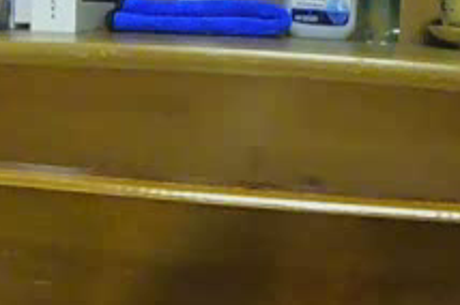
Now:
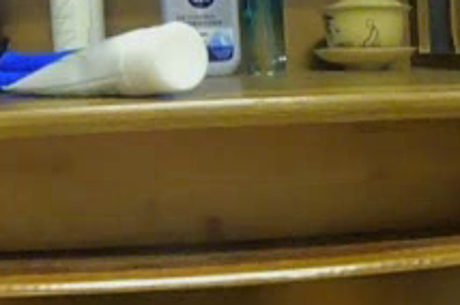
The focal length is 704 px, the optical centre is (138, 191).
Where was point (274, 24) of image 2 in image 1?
out of view
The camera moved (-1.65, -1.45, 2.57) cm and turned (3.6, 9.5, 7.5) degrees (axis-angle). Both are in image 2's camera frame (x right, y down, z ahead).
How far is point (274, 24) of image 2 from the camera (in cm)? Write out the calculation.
In image 1: out of view, so can't triangulate
Estimated depth ≈ 54.4 cm
